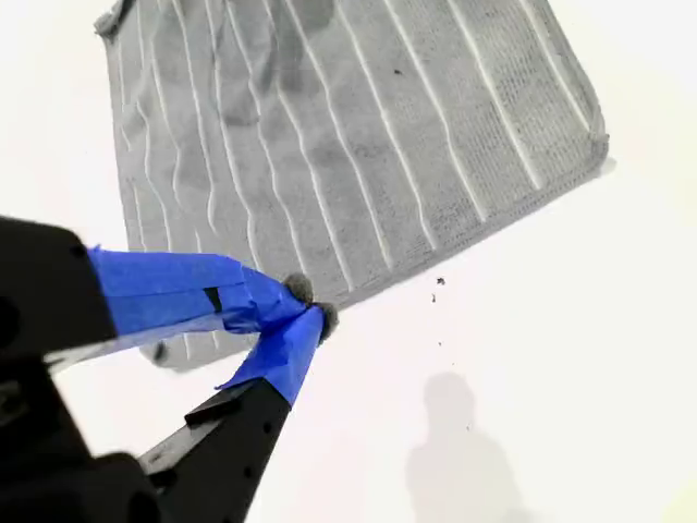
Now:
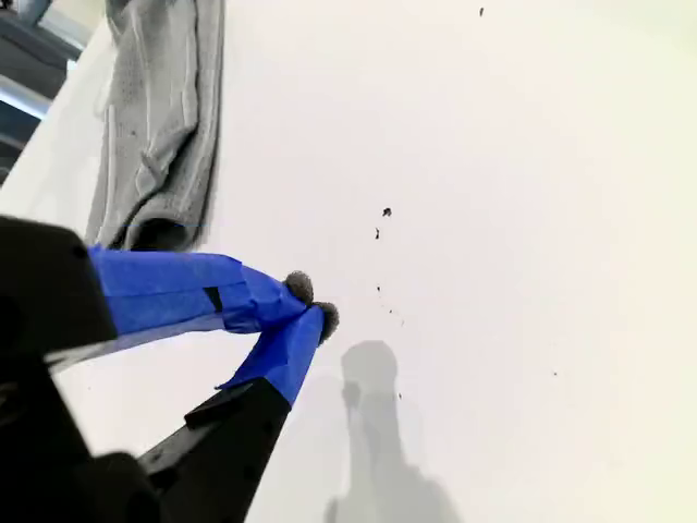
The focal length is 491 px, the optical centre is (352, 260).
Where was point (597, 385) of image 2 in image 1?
[614, 437]
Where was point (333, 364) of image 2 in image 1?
[408, 395]
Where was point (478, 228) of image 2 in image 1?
[528, 311]
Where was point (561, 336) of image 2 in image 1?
[590, 402]
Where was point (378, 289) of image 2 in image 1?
[444, 343]
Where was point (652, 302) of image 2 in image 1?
[653, 389]
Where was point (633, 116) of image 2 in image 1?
[650, 250]
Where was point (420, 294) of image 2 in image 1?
[481, 354]
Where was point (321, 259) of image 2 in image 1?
[388, 308]
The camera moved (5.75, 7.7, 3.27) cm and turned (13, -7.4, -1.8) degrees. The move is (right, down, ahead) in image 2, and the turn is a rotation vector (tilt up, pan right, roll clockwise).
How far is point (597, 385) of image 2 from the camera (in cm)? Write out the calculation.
Same point in image 1: (614, 437)
Lens distortion: small
Corrected for the turn = (614, 437) rotated by (-13, 7.4, 1.8) degrees = (735, 613)
Disparity in y = 613 - 385 = 228 px
Pixels from centre = 613 - 260 = 353 px
Depth = (focal length * move down - pixels from centre * move ahead) / disparity = (491 * 7.7 - 353 * 3.27) / 228 = (3780.7 - 1154.31) / 228 = 2626.39 / 228 = 11.5 cm
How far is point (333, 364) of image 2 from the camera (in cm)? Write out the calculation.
Same point in image 1: (408, 395)
Lens distortion: small
Corrected for the turn = (408, 395) rotated by (-13, 7.4, 1.8) degrees = (476, 534)
Disparity in y = 534 - 364 = 170 px
Pixels from centre = 534 - 260 = 274 px
Depth = (focal length * move down - pixels from centre * move ahead) / disparity = (491 * 7.7 - 274 * 3.27) / 170 = (3780.7 - 895.98) / 170 = 2884.72 / 170 = 17.0 cm
